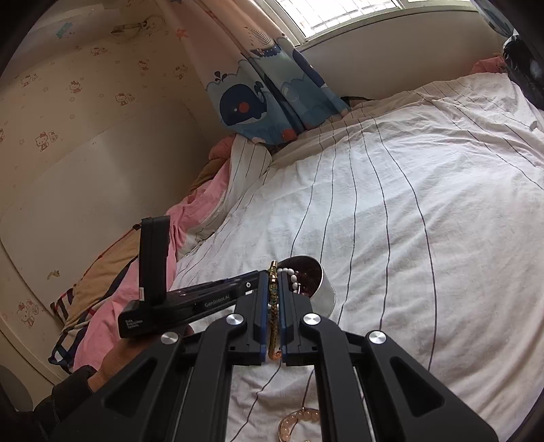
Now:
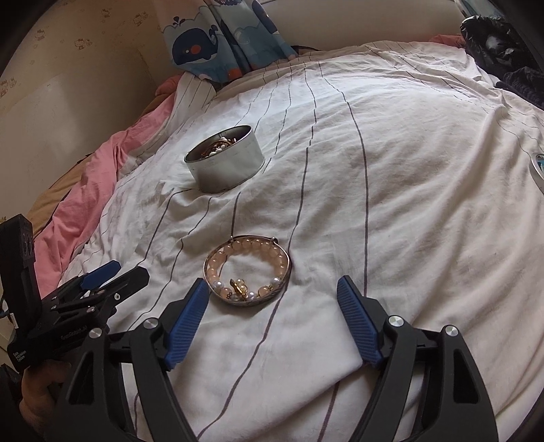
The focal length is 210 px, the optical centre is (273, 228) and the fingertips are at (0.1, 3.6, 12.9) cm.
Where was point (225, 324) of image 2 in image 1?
out of view
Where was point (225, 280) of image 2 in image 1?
[295, 439]
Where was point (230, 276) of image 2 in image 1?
[299, 436]
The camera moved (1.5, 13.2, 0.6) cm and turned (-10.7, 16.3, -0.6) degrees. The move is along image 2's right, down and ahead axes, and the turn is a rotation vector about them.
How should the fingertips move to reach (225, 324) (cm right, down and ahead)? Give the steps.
Match in image 1: out of view, so can't triangulate
Estimated depth ≈ 12.1 cm
Right of the camera ≈ -3.1 cm
Down from the camera ≈ 6.1 cm
Offset = (right, down, depth) - fingertips = (-3.1, 6.1, 12.1) - (0.1, 3.6, 12.9) = (-3.2, 2.5, -0.8) cm
Between the fingers? no
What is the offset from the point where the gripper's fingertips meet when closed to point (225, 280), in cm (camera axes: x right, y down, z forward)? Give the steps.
Match in image 1: (295, 439)
Lens distortion: too large to triangulate
Estimated depth ≈ 14.7 cm
Right of the camera ≈ -3.5 cm
Down from the camera ≈ 3.8 cm
Offset = (right, down, depth) - fingertips = (-3.5, 3.8, 14.7) - (0.1, 3.6, 12.9) = (-3.6, 0.2, 1.8) cm
Between the fingers? no
